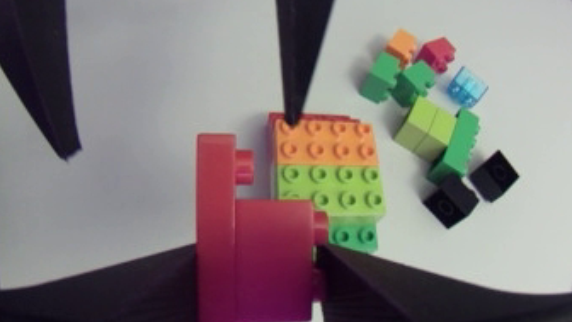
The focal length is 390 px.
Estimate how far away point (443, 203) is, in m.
0.27
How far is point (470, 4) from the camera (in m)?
0.43
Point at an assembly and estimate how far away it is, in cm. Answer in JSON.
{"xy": [329, 178], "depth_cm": 22.2}
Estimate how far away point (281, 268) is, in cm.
9.5
